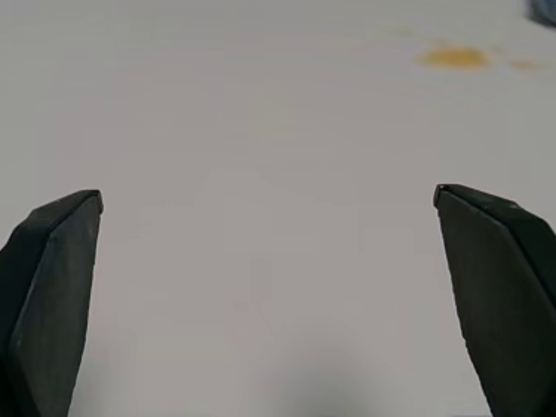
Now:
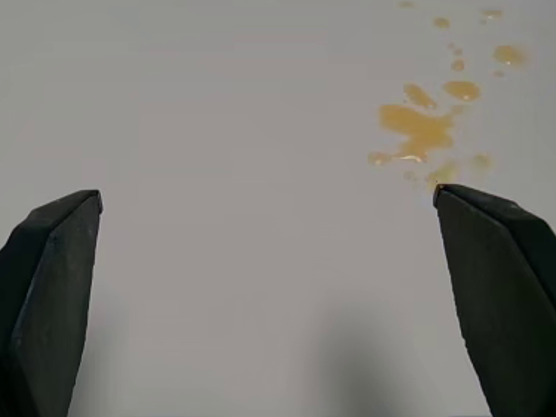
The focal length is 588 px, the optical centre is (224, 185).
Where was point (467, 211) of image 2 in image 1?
on the gripper
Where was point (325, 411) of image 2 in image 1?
out of view
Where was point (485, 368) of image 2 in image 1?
on the gripper
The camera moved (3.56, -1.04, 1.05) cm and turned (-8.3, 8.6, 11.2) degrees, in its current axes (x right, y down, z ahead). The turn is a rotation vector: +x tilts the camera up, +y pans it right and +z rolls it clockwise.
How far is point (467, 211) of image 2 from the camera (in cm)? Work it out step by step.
Same point in image 1: it moves with the camera, so can't triangulate
Depth by eye ≈ 11.4 cm
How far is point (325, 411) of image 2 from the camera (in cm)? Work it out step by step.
Same point in image 1: out of view, so can't triangulate
Depth by eye ≈ 15.8 cm
